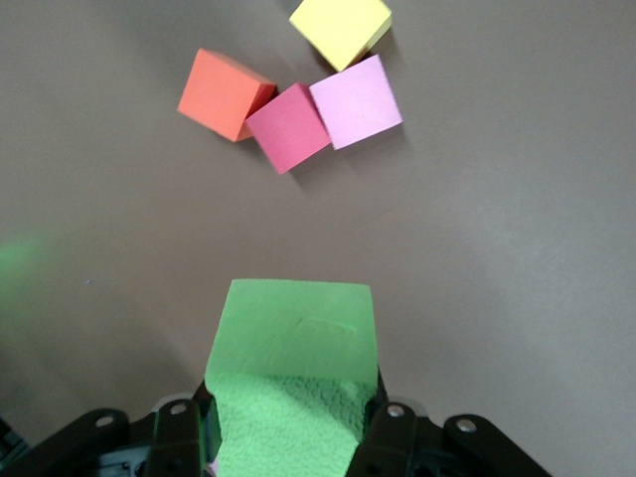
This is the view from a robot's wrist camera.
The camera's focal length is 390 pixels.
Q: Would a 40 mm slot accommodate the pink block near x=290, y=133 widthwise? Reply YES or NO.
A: NO.
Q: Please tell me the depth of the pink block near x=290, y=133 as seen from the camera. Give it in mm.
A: About 349 mm.
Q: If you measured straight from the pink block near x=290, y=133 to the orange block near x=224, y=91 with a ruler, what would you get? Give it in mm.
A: 70 mm
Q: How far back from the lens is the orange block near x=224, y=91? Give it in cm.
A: It's 35 cm away.
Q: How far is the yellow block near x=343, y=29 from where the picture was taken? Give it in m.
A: Somewhere near 0.31 m.
